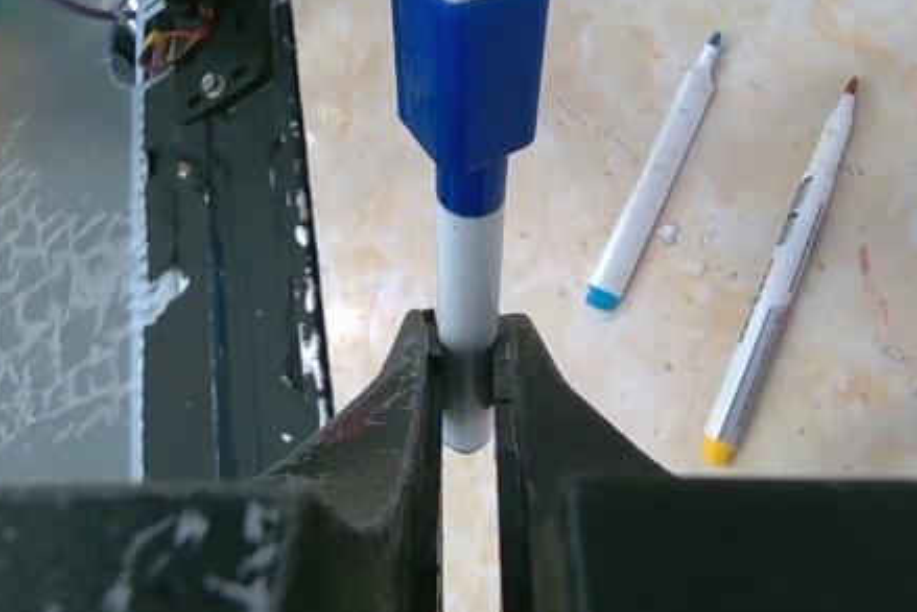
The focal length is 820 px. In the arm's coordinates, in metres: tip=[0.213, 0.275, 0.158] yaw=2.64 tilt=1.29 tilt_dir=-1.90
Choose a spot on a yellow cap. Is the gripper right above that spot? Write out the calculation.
Yellow cap: pixel (719, 454)
Spot straight below the gripper: (706, 416)
Offset right in the image ≈ 0.003 m
Offset up in the image ≈ -0.012 m
Image right, in the arm's axes = (cos(yaw), sin(yaw)) = (cos(2.64), sin(2.64)) = (-0.877, 0.481)
Image up, in the arm's axes = (-sin(yaw), cos(yaw)) = (-0.481, -0.877)
Move = offset right × image right + offset up × image up = 0.003 × (-0.877, 0.481) + (-0.012) × (-0.481, -0.877) = (0.003, 0.012) m
Target = tip + move = (0.213, 0.275) + (0.003, 0.012) = (0.216, 0.287) m
Distance to move = √(0.003² + 0.012²) = 0.012 m
Lined up (within 0.02 m)? 0.012 < 0.02, so yes
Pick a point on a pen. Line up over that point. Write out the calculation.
Pen: pixel (776, 297)
Spot straight below the gripper: (706, 416)
Offset right in the image ≈ 0.027 m
Offset up in the image ≈ 0.035 m
Image right, in the arm's axes = (cos(yaw), sin(yaw)) = (cos(2.64), sin(2.64)) = (-0.877, 0.481)
Image up, in the arm's axes = (-sin(yaw), cos(yaw)) = (-0.481, -0.877)
Move = offset right × image right + offset up × image up = 0.027 × (-0.877, 0.481) + 0.035 × (-0.481, -0.877) = (-0.041, -0.018) m
Target = tip + move = (0.213, 0.275) + (-0.041, -0.018) = (0.172, 0.257) m
Distance to move = √((-0.041)² + (-0.018)²) = 0.045 m
Lined up already (within 0.02 m)? 0.045 ≥ 0.02, so no
